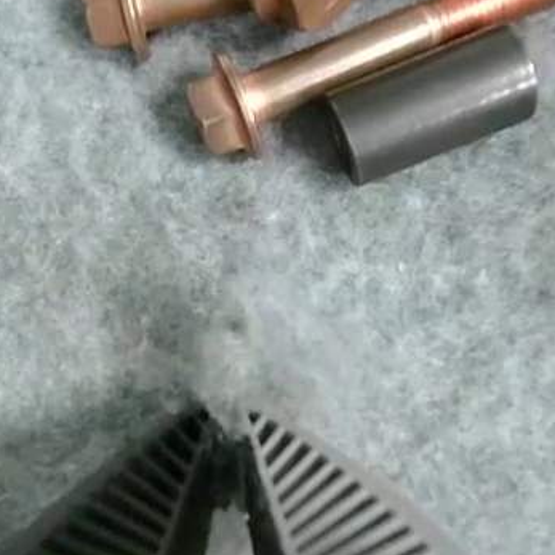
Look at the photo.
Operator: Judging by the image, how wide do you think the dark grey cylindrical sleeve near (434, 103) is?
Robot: 1.7 cm
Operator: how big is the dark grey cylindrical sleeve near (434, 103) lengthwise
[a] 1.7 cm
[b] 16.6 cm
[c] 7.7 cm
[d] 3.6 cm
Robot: d
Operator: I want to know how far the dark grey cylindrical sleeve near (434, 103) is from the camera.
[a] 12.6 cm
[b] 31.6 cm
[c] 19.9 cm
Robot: a
